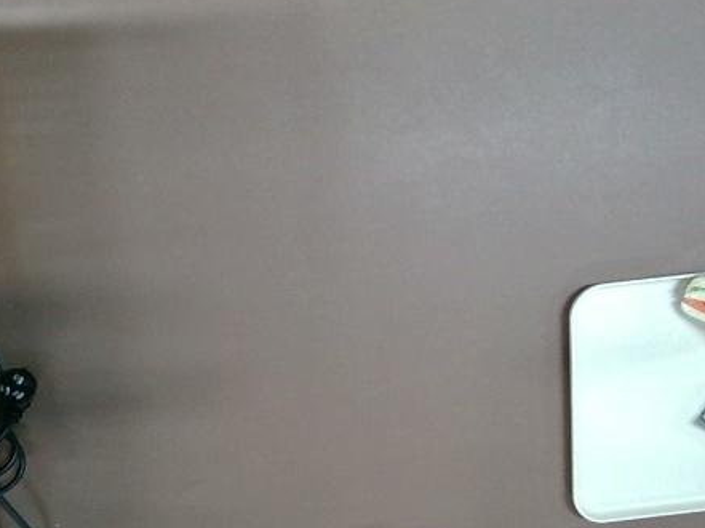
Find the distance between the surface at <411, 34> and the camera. Maybe 57.6 centimetres.
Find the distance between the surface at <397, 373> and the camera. Maybe 61.0 centimetres.
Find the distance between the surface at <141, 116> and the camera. Maybe 55.9 centimetres.
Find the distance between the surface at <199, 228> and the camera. Maybe 57.4 centimetres.
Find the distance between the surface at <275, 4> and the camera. Maybe 56.2 centimetres.
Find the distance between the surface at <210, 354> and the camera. Maybe 58.9 centimetres.
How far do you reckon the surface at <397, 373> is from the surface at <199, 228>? Roughly 23.8 centimetres.
